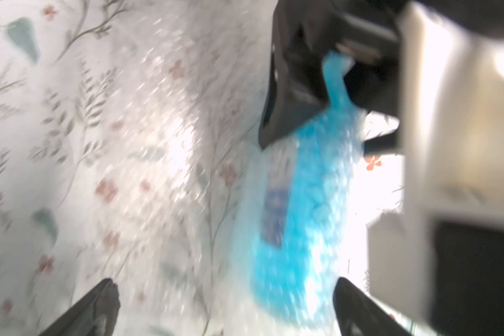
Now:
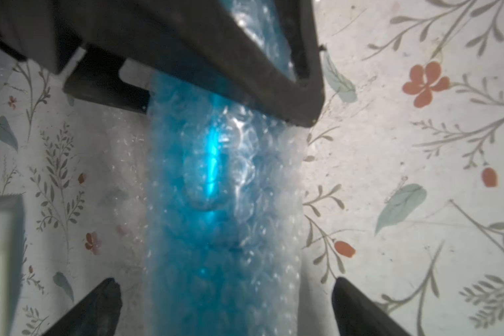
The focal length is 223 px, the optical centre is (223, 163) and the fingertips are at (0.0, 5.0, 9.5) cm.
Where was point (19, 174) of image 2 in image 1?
[28, 89]
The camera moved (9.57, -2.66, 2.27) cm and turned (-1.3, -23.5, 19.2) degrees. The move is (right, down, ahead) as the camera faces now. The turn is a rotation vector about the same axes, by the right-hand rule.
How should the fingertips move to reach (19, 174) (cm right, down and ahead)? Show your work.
Match in image 1: (28, 89)
Lens distortion: small
With the camera's turn undone = (28, 89) rotated by (1.3, 23.5, -19.2) degrees = (140, 141)
Shift in x = 140 − 19 = 121 px
Pixels from centre = 140 − 223 = -83 px
Depth = (focal length × move right − pixels from centre × move ahead) / shift = (223 × 9.57 − (-83) × 2.27) / 121 = (2134.11 − (-188.41)) / 121 = 2322.52 / 121 = 19.2 cm
Right of the camera = (x − centre x) × depth / focal length = (19 − 223) × 19.2 / 223 = -17.6 cm
Down from the camera = (y − centre y) × depth / focal length = (174 − 163) × 19.2 / 223 = 0.9 cm
From the fingertips = (right, down, depth) − fingertips = (-17.6, 0.9, 19.2) − (0.0, 5.0, 9.5) = (-17.6, -4.1, 9.7) cm
Would the fingertips close on that exact spot? no
